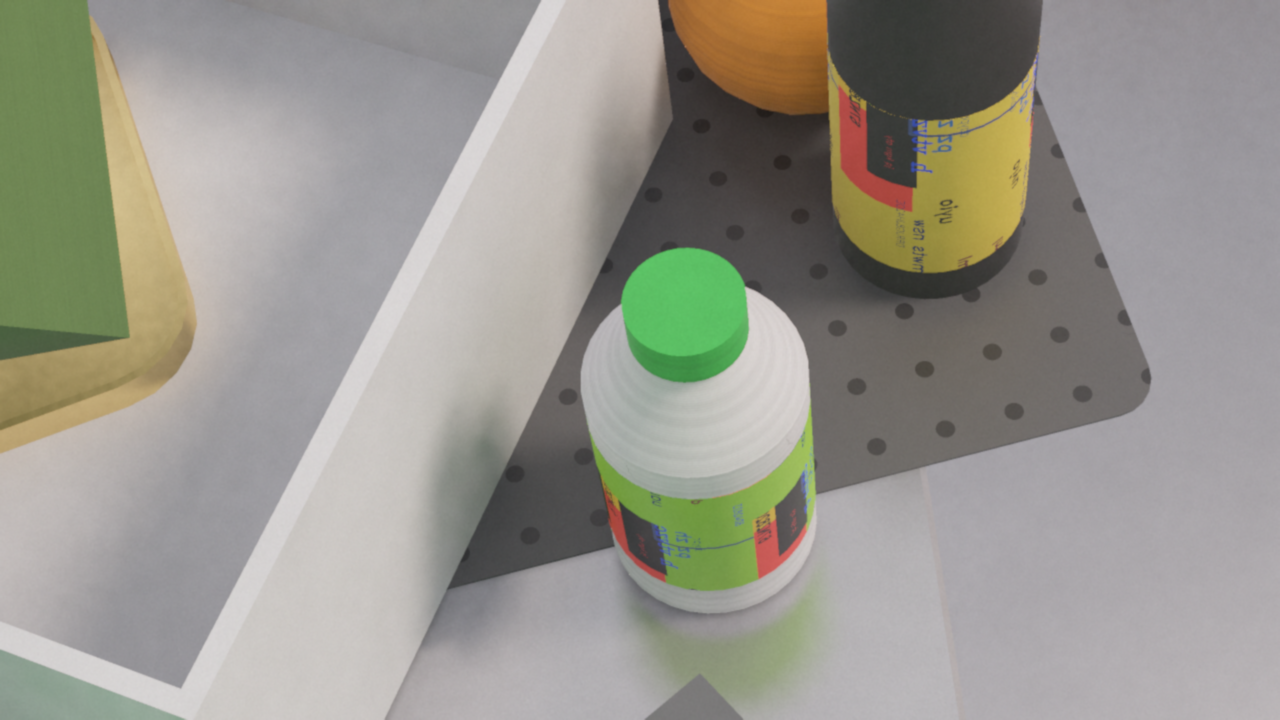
(1) Determine the distance from the spot at pixel x=1143, y=211 to the bottle at x=702, y=434.
Solution: 47.5 inches
(2) What distance separates the spot at pixel x=746, y=55 from the camera?
Solution: 27.9 inches
(3) Can you tell me whether the bottle at x=702, y=434 or the spot at pixel x=1204, y=18 is closer to the camera?
Solution: the bottle at x=702, y=434
(4) Does the spot at pixel x=79, y=44 lie beyond 40 inches of the camera?
Solution: no
(5) Give me the depth of the spot at pixel x=703, y=13.
Solution: 28.0 inches
(6) Identify the one closer to the camera: the spot at pixel x=1143, y=211 or the spot at pixel x=114, y=38.
Solution: the spot at pixel x=114, y=38
